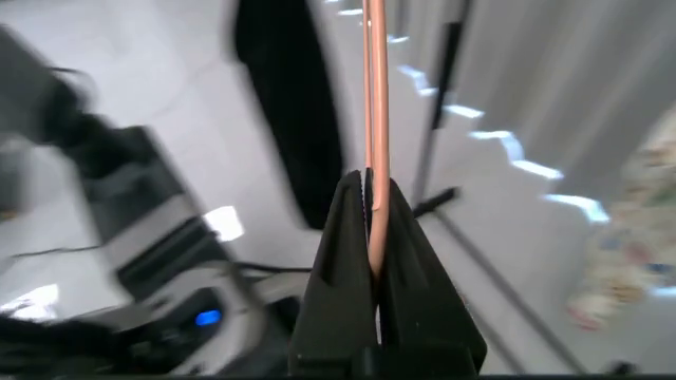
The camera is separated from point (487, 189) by one hundred thirty-one centimetres.
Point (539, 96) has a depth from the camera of one hundred thirty-one centimetres.
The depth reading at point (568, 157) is one hundred twenty-eight centimetres.
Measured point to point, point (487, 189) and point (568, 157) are thirty-three centimetres apart.
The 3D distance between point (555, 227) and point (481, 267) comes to thirty-two centimetres.
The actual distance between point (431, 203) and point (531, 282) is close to forty-two centimetres.
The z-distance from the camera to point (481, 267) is one hundred fourteen centimetres.
